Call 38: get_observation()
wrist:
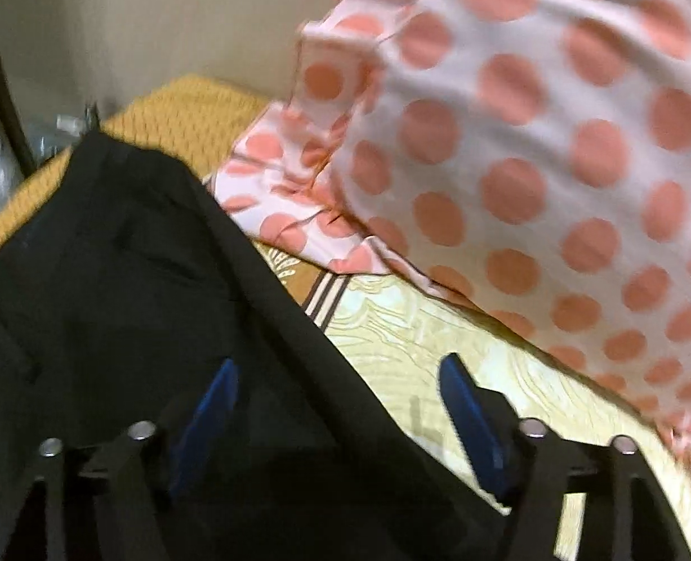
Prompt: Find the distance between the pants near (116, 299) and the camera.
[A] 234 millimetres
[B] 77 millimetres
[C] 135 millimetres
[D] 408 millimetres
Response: C

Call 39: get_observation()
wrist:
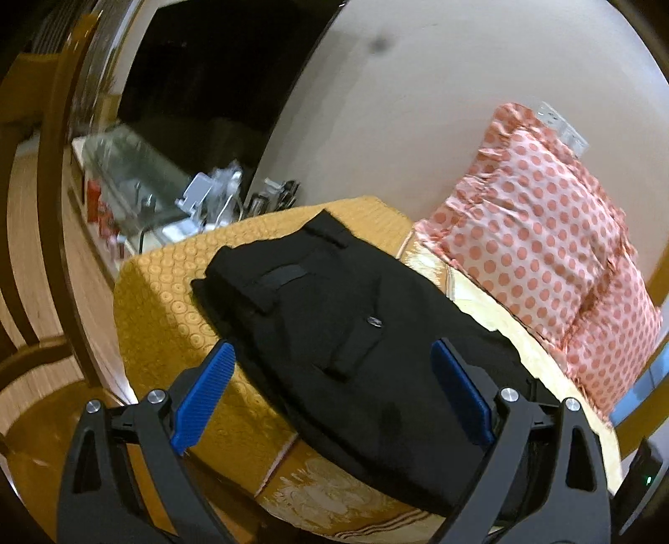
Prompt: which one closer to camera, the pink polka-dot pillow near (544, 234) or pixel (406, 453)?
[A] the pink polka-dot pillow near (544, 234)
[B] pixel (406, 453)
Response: B

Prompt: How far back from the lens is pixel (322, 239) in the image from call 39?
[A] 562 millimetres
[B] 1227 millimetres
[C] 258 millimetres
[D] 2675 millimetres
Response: C

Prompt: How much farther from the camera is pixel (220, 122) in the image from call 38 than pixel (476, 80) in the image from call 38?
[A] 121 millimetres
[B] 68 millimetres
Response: A

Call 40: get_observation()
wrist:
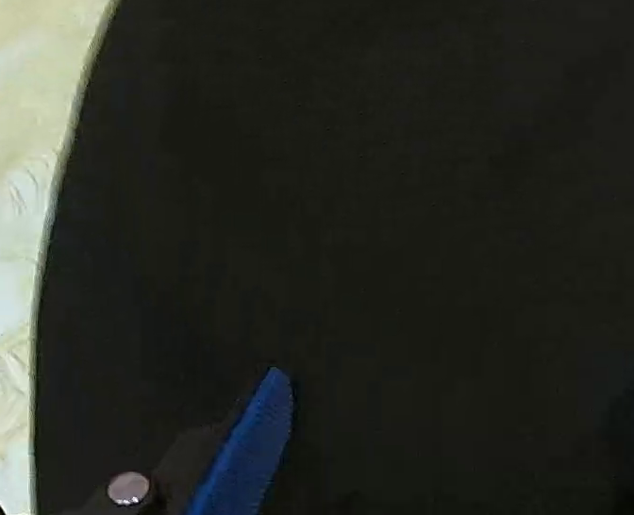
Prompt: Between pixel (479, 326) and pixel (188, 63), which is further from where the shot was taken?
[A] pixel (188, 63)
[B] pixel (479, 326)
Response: A

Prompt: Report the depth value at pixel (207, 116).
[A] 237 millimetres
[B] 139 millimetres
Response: B

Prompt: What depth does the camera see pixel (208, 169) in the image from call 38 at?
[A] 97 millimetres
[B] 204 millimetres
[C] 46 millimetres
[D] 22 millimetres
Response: B

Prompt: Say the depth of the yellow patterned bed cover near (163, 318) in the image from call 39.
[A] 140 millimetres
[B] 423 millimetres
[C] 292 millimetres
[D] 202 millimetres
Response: A

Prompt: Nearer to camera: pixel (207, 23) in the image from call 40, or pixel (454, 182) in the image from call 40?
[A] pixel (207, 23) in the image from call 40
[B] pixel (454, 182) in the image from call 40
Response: B

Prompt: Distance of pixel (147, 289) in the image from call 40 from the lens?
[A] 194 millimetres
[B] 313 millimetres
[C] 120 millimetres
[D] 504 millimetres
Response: C

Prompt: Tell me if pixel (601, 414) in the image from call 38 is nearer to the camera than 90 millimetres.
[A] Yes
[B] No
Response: B

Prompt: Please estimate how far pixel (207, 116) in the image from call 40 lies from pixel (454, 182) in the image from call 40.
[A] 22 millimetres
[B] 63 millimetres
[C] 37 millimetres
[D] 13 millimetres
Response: B

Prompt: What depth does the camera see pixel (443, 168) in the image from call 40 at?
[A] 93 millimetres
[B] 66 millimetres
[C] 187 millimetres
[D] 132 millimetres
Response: D

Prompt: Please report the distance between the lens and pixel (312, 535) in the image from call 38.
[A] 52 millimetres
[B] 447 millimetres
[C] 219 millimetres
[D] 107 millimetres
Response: D

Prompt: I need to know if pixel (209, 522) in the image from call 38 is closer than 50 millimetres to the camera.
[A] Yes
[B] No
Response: B

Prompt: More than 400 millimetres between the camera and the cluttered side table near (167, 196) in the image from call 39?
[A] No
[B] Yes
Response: B

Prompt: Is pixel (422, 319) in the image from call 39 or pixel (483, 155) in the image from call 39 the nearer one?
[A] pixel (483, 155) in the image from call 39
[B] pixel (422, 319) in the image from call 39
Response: B

